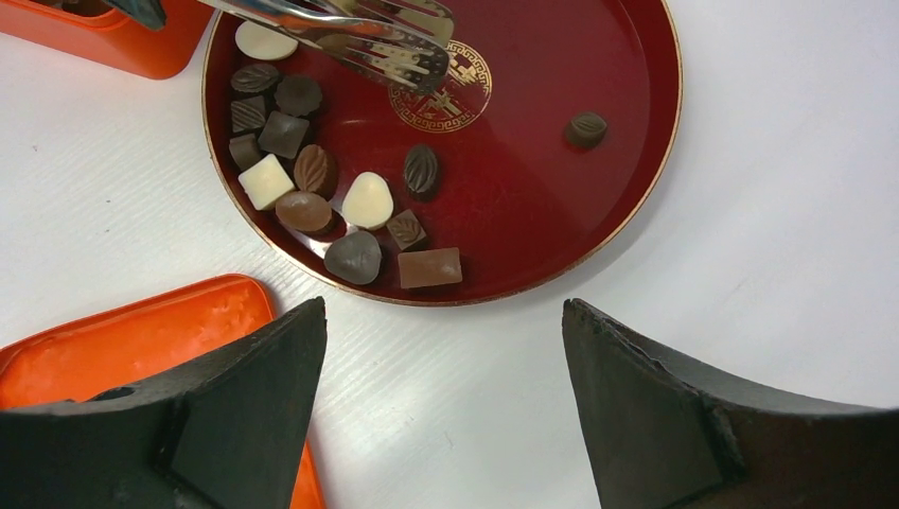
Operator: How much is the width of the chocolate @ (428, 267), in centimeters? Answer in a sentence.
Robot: The span of the chocolate @ (428, 267) from edge to edge is 2.1 centimeters.
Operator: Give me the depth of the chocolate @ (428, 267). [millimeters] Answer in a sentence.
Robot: The distance from the camera to the chocolate @ (428, 267) is 268 millimeters.
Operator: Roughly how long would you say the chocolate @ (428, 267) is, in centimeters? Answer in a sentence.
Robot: The length of the chocolate @ (428, 267) is about 3.5 centimeters.
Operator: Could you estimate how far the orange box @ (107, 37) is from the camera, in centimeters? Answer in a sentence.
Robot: Seen from the camera, the orange box @ (107, 37) lies at a depth of 27.9 centimeters.
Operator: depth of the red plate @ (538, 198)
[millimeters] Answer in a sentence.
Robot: Along the camera's viewing axis, the red plate @ (538, 198) is 290 millimeters out.
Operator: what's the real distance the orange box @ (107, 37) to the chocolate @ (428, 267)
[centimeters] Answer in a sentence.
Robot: A straight line from the orange box @ (107, 37) to the chocolate @ (428, 267) would be 24.4 centimeters long.
